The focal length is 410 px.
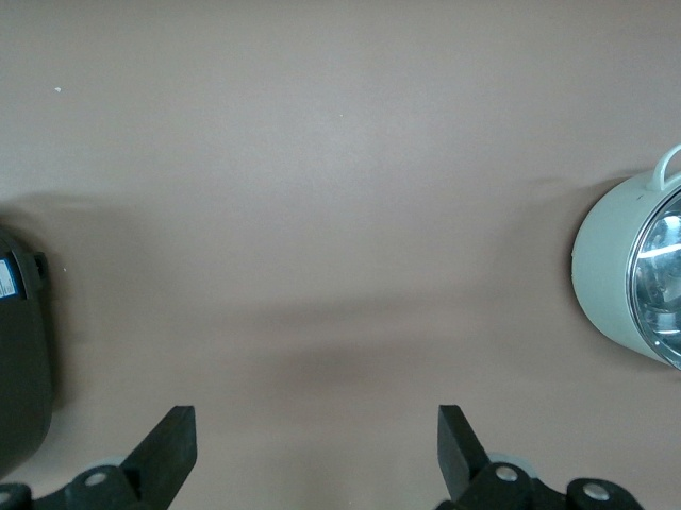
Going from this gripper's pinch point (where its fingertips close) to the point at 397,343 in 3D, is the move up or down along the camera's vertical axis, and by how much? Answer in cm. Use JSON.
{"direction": "down", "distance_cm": 5.8}

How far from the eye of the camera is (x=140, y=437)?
60.6cm

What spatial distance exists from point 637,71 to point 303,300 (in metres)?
0.543

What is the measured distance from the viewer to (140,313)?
23.00 inches

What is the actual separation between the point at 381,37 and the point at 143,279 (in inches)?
18.25

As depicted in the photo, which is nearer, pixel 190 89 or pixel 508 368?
pixel 190 89

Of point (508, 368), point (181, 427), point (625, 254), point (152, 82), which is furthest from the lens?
point (508, 368)

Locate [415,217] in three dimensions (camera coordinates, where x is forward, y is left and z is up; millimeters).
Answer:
(566, -98, 58)

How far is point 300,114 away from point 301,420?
433 mm

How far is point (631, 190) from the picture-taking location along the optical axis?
492mm

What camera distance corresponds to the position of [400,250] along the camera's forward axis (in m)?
0.572

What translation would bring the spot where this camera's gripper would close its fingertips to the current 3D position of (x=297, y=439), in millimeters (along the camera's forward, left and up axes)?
(441, 58, -203)

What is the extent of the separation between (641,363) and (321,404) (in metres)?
0.466

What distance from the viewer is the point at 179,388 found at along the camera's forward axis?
597mm

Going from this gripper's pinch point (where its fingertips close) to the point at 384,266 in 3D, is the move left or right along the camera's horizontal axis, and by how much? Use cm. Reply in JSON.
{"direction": "right", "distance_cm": 6.7}

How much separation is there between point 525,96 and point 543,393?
1.377 ft

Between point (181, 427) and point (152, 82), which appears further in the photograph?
point (152, 82)

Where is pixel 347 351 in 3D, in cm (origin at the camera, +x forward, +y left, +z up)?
(58.9, -0.5, -13.1)

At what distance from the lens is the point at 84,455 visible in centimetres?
61.0

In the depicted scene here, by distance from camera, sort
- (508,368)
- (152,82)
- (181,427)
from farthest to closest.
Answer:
(508,368), (152,82), (181,427)

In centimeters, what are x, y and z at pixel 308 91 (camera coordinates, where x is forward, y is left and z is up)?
(54.7, 4.8, 22.4)

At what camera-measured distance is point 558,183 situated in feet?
1.839

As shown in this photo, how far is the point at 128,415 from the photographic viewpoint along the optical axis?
0.603 metres

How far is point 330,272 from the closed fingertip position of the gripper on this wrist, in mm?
413

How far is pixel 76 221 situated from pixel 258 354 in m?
0.314

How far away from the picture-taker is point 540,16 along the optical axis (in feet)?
1.755

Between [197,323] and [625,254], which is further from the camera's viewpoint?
[197,323]
